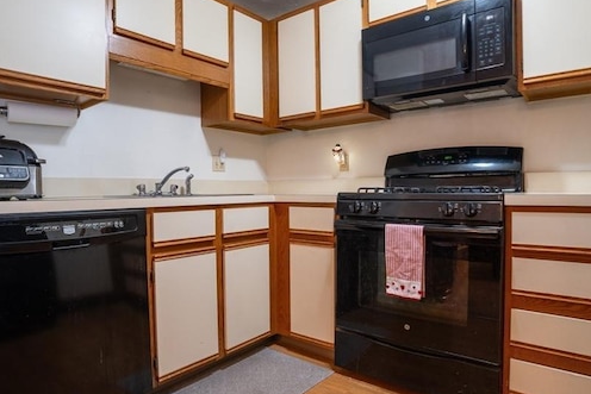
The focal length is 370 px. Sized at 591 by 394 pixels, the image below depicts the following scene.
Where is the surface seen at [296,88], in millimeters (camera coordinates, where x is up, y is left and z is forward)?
(699, -3, 2413)

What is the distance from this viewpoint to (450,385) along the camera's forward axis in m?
1.58

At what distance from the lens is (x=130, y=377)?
5.08ft

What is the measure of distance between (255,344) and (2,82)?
1.78 meters

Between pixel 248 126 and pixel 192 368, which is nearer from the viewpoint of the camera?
pixel 192 368

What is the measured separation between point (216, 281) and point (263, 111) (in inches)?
46.4

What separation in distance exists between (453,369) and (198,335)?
117cm

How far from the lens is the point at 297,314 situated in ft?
7.08

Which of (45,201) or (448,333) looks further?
(448,333)

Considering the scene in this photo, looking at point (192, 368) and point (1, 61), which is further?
point (192, 368)

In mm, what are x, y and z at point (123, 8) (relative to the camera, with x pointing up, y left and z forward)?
(878, 804, 1749)

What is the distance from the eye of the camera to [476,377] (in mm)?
1525

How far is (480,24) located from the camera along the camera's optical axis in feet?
5.58

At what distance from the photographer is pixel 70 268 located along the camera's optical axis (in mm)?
1374

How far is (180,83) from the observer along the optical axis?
2.38 meters

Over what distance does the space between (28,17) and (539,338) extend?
2.33 metres

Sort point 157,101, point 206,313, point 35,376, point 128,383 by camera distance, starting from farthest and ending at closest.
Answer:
point 157,101
point 206,313
point 128,383
point 35,376

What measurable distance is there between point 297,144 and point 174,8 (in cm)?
119

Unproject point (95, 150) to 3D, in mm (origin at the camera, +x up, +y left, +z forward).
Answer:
(243, 1045, 1954)

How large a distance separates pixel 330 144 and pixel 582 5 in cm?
148

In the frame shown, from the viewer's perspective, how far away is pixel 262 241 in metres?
2.17

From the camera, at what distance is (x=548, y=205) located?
4.63 feet

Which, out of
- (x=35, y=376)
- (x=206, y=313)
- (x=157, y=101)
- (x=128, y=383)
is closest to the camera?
(x=35, y=376)
